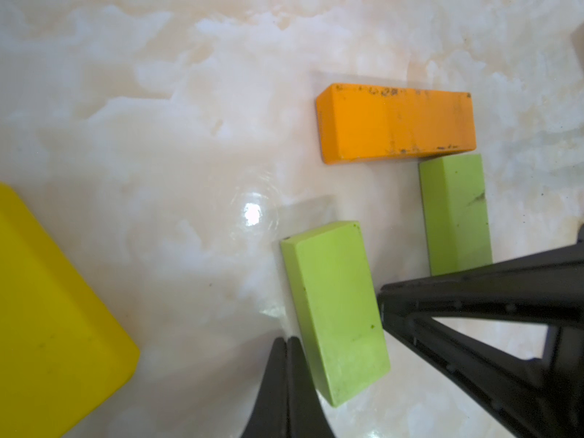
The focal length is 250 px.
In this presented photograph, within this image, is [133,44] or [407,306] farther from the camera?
[407,306]

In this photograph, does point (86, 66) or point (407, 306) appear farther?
point (407, 306)

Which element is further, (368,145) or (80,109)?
(368,145)

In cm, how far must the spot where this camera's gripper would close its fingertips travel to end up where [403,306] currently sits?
5.0

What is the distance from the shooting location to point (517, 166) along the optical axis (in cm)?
16.9

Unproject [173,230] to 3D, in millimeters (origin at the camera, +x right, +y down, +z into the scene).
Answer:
(-41, 4, 84)

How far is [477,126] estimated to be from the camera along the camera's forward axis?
153 millimetres

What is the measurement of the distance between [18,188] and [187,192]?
0.04 m

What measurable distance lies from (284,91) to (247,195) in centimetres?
4.4

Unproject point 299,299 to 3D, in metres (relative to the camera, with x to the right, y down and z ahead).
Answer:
(0.003, 0.028, 0.092)

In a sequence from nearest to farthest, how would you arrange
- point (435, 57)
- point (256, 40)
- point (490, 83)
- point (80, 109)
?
1. point (80, 109)
2. point (256, 40)
3. point (435, 57)
4. point (490, 83)

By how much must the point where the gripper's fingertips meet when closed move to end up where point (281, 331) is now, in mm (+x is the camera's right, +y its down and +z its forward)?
(-3, -6, 3)

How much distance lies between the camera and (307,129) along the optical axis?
4.13 inches

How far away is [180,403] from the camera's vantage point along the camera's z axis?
0.09 meters

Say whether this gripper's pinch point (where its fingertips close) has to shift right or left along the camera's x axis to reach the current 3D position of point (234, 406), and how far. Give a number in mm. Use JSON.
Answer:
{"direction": "left", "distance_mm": 20}

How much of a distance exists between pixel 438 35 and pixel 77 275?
19.8cm

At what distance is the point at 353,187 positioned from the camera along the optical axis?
0.11m

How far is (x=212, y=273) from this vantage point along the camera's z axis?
0.292 feet

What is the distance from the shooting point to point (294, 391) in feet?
0.23

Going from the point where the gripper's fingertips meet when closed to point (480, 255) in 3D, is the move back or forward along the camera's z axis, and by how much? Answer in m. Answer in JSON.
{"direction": "forward", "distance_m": 0.031}

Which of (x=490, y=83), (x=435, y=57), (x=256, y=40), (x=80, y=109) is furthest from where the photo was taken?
(x=490, y=83)

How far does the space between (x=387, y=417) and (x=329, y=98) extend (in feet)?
0.46

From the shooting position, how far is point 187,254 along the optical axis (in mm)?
86

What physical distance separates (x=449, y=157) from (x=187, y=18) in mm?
125

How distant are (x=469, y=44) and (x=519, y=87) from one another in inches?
2.20

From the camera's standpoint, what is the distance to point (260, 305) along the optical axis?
0.10 metres

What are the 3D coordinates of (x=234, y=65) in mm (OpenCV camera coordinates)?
(-22, -55, 93)
